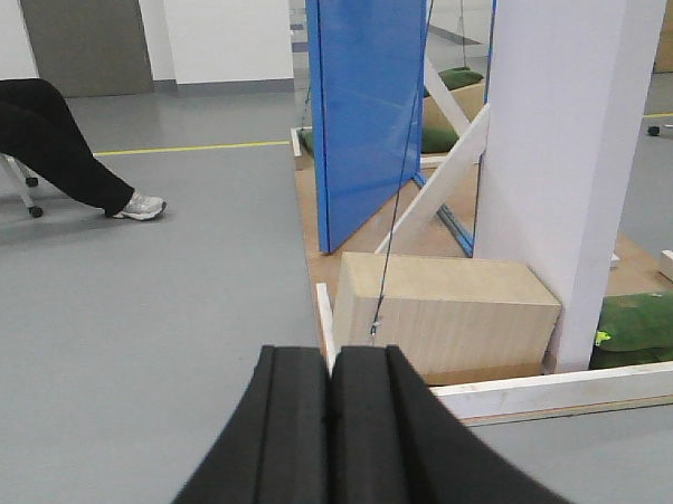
Pick the nearer of the wooden box at pixel 447,314 and the blue door at pixel 363,114.
[A] the wooden box
[B] the blue door
[A]
What's the range from the camera to pixel 432,196?
[A] 6 ft
[B] 4 ft
[A]
Which is farther away in this picture, pixel 134,180 or pixel 242,316?
[A] pixel 134,180
[B] pixel 242,316
[A]
Now find how far the wooden box at pixel 447,314 is from the blue door at pixel 363,114.
[A] 4 ft
[B] 7 ft
[A]
Can you tell how far pixel 185,157 is from the camera?
[A] 44 ft
[B] 21 ft
[C] 10 ft
[D] 5 ft
[C]
Find the depth of pixel 647,313.
[A] 4 ft
[B] 3 ft
[C] 7 ft
[A]
